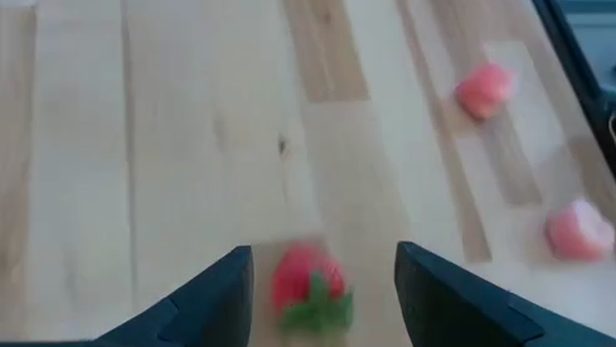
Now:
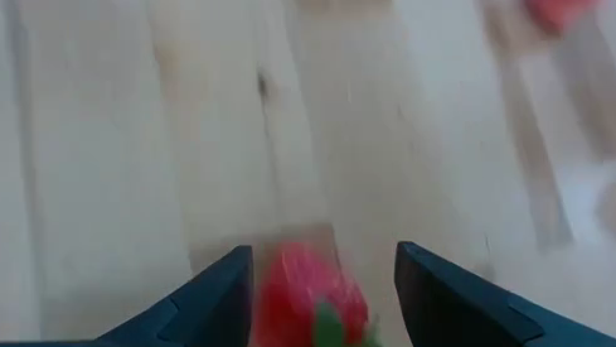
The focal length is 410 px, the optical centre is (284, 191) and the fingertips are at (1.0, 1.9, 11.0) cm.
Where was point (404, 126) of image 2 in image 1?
[376, 176]
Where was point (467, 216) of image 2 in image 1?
[418, 236]
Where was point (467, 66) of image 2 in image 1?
[419, 141]
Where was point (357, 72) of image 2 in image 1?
[344, 139]
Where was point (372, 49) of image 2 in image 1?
[355, 125]
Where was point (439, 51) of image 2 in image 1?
[399, 130]
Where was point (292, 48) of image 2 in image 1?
[302, 122]
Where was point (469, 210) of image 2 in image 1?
[419, 232]
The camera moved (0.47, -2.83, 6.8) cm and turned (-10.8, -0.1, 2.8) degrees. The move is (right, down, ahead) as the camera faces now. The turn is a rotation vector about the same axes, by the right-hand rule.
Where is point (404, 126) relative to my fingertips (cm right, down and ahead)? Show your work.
Match in image 1: (376, 176)
Lens distortion: small
Corrected for the turn = (376, 176) rotated by (10.8, 0.1, -2.8) degrees = (376, 92)
Parallax in y = 92 − 126 = -34 px
Pixels from centre = 92 − 191 = -99 px
Depth = (focal length × move down − pixels from centre × move ahead) / parallax = (410 × (-2.83) − (-99) × 6.8) / (-34) = (-1160.3 − (-673.2)) / (-34) = -487.1 / (-34) = 14.3 cm
Right of the camera = (x − centre x) × depth / focal length = (404 − 284) × 14.3 / 410 = 4.2 cm
Down from the camera = (y − centre y) × depth / focal length = (126 − 191) × 14.3 / 410 = -2.3 cm
From the fingertips = (right, down, depth) − fingertips = (4.2, -2.3, 14.3) − (1.0, 1.9, 11.0) = (3.2, -4.2, 3.3) cm
Would the fingertips close on that exact spot? no
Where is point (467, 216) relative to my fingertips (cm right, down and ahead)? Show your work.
Match in image 1: (418, 236)
Lens distortion: small
Corrected for the turn = (418, 236) rotated by (10.8, 0.1, -2.8) degrees = (419, 152)
Parallax in y = 152 − 216 = -64 px
Pixels from centre = 152 − 191 = -39 px
Depth = (focal length × move down − pixels from centre × move ahead) / parallax = (410 × (-2.83) − (-39) × 6.8) / (-64) = (-1160.3 − (-265.2)) / (-64) = -895.1 / (-64) = 14.0 cm
Right of the camera = (x − centre x) × depth / focal length = (467 − 284) × 14.0 / 410 = 6.2 cm
Down from the camera = (y − centre y) × depth / focal length = (216 − 191) × 14.0 / 410 = 0.9 cm
From the fingertips = (right, down, depth) − fingertips = (6.2, 0.9, 14.0) − (1.0, 1.9, 11.0) = (5.2, -1.0, 3.0) cm
Would the fingertips close on that exact spot? no
